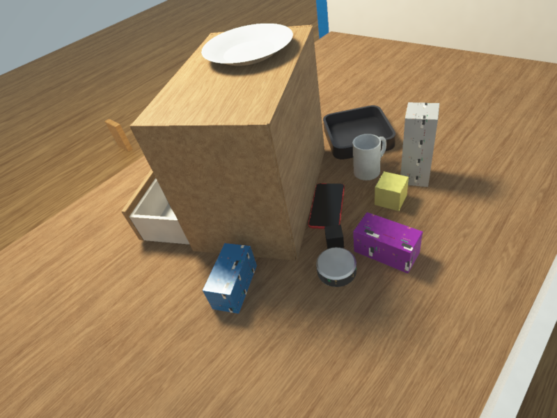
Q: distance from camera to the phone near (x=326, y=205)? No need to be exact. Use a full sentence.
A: The distance between the lens and the phone near (x=326, y=205) is 97 cm.
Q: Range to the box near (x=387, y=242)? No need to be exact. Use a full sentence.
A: From the lens, the box near (x=387, y=242) is about 78 cm away.
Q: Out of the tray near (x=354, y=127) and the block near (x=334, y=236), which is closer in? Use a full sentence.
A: In the comparison between the tray near (x=354, y=127) and the block near (x=334, y=236), the closer to the camera is the block.
